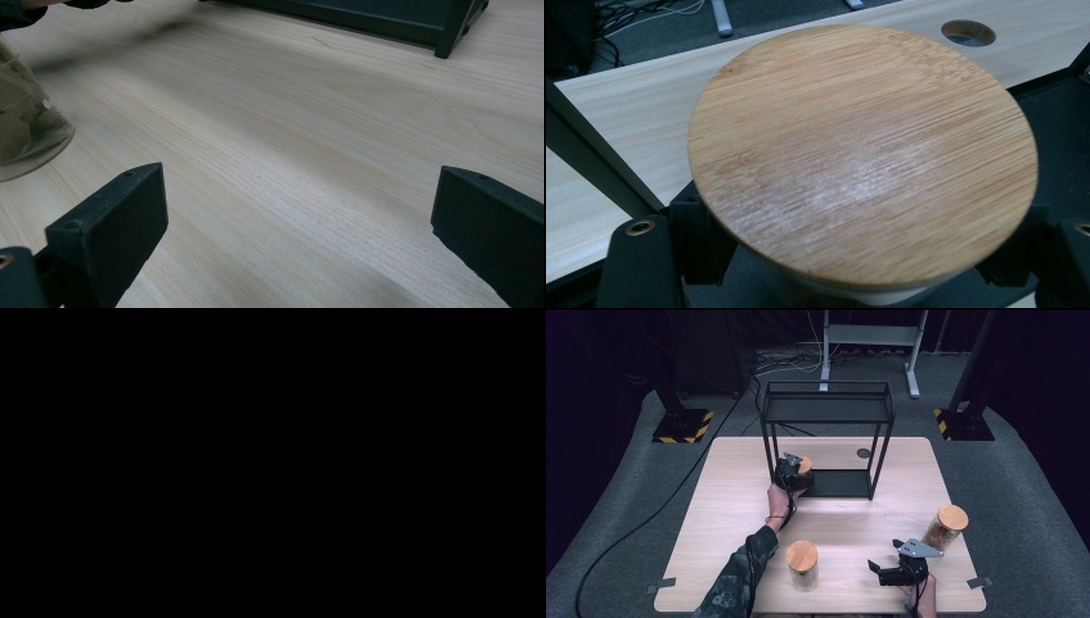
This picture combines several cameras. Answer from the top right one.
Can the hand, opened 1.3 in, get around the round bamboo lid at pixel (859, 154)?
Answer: no
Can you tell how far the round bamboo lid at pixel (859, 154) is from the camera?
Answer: 0.044 m
